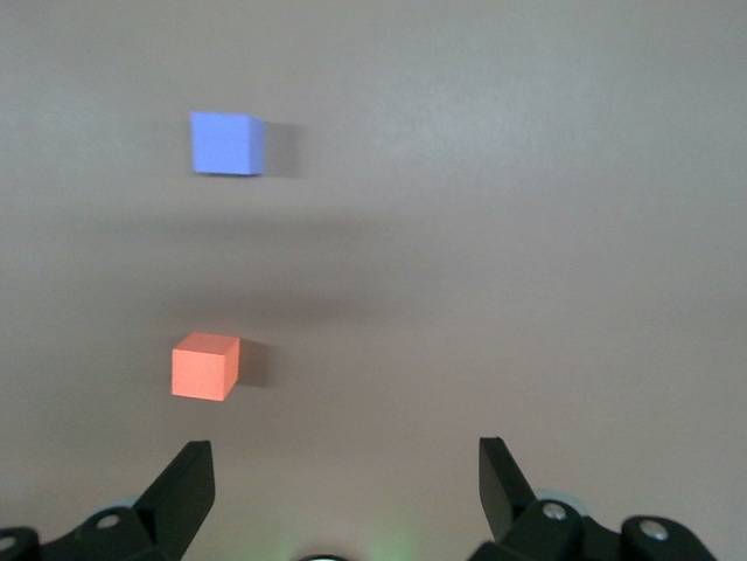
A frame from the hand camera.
[INFO] the orange block at pixel <206, 359> real width (inches): 3
[INFO] 3D dist the orange block at pixel <206, 359> to the blue block at pixel <227, 139> (inches): 10
[INFO] the blue block at pixel <227, 139> measured width (inches): 3
